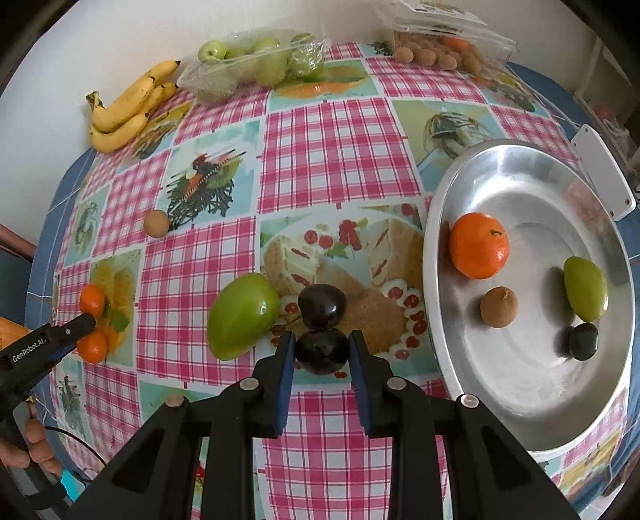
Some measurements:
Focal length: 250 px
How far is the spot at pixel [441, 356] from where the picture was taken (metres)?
~0.102 m
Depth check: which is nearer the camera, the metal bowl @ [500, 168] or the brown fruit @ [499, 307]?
the brown fruit
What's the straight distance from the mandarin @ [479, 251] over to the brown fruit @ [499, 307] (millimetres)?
~36 mm
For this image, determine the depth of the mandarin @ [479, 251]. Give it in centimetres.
~11.4 cm
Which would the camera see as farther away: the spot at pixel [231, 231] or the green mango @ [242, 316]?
the spot at pixel [231, 231]
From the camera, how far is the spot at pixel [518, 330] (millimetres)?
~122 mm
